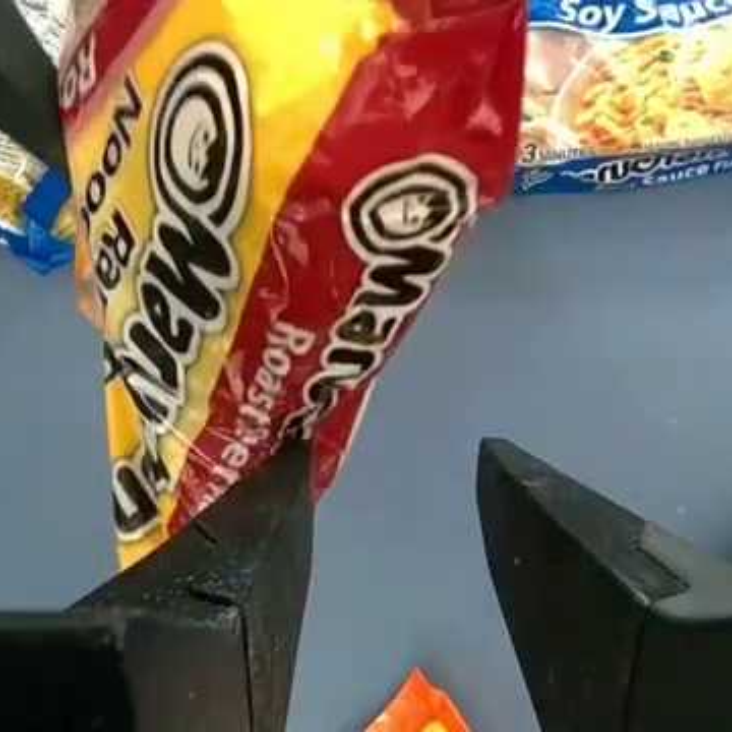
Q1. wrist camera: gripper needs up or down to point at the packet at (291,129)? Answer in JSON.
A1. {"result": "up"}

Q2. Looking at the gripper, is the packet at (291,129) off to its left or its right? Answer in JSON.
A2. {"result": "left"}

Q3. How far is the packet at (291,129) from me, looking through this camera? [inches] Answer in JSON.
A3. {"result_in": 2.7}

